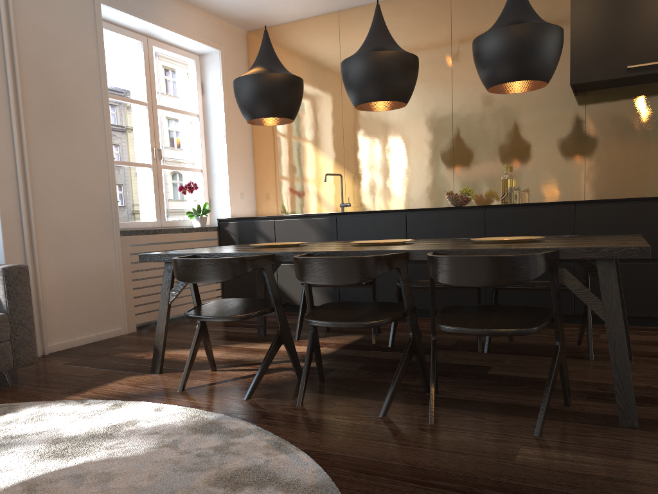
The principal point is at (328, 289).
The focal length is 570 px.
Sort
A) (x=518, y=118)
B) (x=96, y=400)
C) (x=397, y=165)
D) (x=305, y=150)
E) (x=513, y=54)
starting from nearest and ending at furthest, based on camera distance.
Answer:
1. (x=513, y=54)
2. (x=96, y=400)
3. (x=518, y=118)
4. (x=397, y=165)
5. (x=305, y=150)

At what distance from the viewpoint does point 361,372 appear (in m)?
3.06

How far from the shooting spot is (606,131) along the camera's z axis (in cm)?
449

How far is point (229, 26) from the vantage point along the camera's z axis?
5.61 meters

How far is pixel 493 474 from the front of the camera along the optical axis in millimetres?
1795

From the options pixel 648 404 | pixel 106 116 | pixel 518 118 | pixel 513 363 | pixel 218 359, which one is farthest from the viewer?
pixel 518 118

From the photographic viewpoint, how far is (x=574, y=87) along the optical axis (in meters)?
4.37

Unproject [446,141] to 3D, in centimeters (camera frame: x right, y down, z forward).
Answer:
(105, -132, 507)

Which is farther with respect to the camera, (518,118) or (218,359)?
(518,118)

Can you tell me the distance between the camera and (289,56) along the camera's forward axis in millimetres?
5669

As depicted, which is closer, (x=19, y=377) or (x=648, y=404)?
(x=648, y=404)

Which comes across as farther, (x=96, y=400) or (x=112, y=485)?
(x=96, y=400)

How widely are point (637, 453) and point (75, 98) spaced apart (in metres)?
4.03

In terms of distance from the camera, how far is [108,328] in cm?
434

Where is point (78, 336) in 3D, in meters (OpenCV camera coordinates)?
(-1.81, 0.33, 4.10)

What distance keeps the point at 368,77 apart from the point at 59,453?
2.18 m

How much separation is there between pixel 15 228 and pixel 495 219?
3.34 m

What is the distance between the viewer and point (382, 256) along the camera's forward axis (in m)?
2.32

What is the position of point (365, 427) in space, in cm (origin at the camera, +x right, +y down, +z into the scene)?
(14, 54, 225)

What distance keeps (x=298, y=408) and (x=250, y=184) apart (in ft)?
12.8

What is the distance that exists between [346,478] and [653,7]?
153 inches

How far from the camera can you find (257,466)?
1.92 meters

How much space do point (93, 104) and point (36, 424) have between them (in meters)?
2.67
